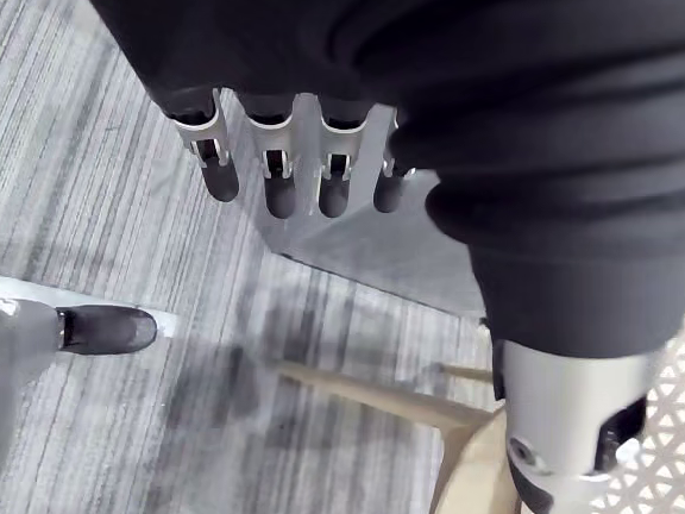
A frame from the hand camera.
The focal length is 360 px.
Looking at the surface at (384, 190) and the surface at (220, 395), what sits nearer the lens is the surface at (384, 190).
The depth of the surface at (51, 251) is 493 mm.
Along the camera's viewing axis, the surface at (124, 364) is 515 mm out.
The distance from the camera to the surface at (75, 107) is 529 mm.
